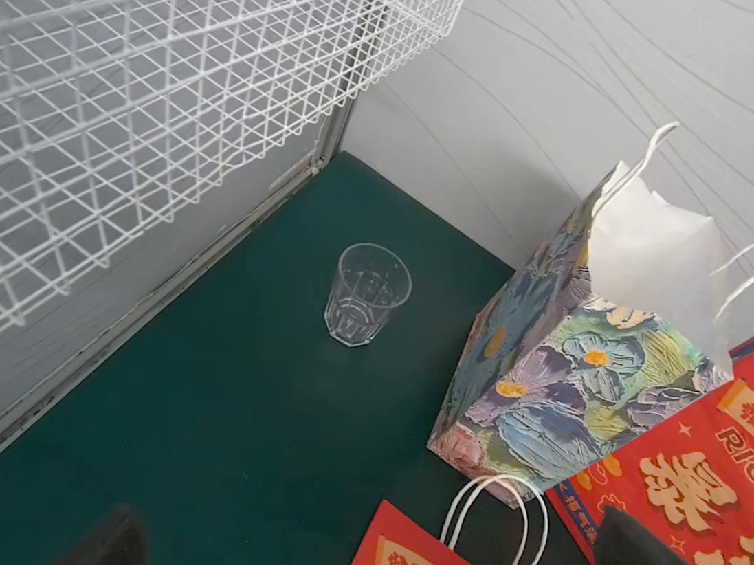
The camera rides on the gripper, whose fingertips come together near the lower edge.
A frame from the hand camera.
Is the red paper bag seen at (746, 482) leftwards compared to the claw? No.
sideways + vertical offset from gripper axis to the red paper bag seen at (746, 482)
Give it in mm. 290 millimeters right, then 202 millimeters down.
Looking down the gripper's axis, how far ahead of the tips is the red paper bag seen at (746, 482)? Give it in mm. 183 millimeters forward.
